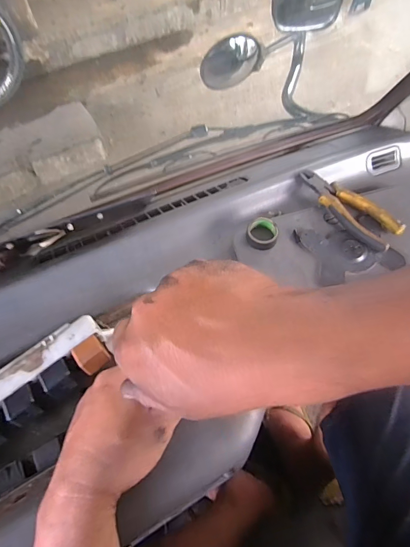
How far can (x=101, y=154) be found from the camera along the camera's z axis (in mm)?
2135

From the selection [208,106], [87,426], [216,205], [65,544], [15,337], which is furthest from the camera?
[208,106]

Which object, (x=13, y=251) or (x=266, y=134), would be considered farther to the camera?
(x=266, y=134)

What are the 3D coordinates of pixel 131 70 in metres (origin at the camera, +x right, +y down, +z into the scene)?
(-0.471, -1.334, 2.293)

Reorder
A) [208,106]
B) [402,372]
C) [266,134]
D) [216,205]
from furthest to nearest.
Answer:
[208,106] > [266,134] > [216,205] > [402,372]

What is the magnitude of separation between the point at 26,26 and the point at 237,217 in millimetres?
2299

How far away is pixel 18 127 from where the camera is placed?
2055mm

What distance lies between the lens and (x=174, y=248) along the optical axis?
1.587 feet

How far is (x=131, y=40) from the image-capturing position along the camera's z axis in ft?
7.835

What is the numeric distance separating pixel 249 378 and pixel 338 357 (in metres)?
0.050

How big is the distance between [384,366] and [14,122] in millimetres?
2412

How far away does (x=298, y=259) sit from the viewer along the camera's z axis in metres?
0.452

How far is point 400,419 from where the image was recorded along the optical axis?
47.2 cm

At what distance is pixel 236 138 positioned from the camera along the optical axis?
0.565 metres

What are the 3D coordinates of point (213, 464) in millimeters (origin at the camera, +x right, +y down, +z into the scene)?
(12, 187, 386)

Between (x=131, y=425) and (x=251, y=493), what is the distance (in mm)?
577

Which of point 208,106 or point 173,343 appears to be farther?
point 208,106

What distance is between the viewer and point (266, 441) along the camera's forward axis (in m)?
0.868

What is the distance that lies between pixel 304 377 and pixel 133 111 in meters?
2.412

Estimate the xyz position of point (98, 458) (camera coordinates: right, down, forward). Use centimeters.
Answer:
(-8.6, 15.1, 33.2)

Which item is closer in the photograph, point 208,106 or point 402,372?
point 402,372

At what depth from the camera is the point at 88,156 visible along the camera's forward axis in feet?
6.898

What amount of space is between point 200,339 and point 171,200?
34.6 cm
